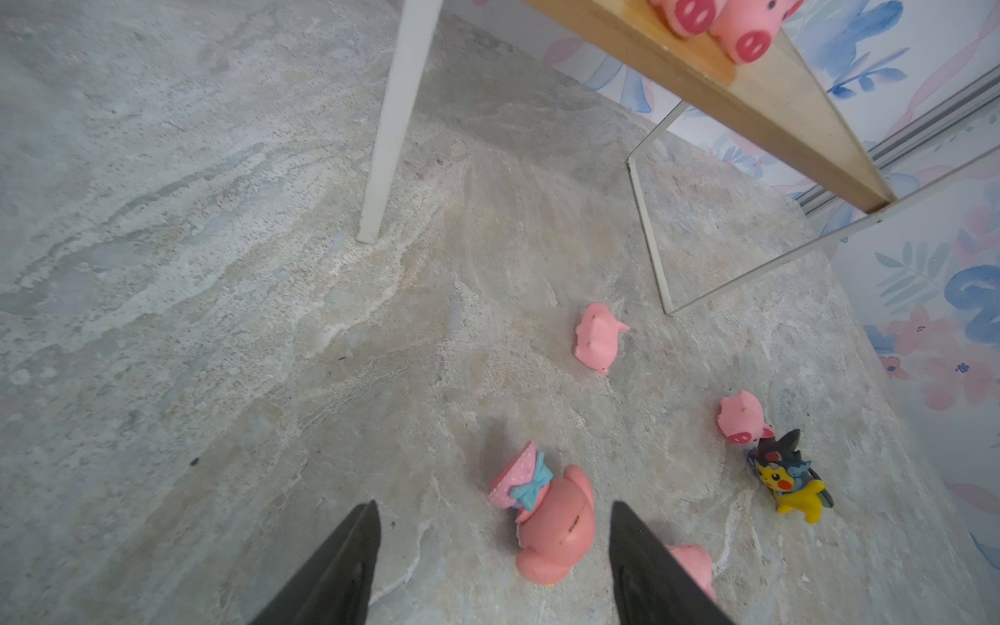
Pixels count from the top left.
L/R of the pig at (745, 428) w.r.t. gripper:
right
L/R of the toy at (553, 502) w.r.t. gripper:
right
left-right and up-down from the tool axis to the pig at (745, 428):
right 20.3 centimeters / down 11.3 centimeters
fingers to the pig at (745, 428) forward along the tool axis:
15.1 centimeters
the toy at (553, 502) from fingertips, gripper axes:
right 3.1 centimeters / down 7.2 centimeters / forward 5.8 centimeters
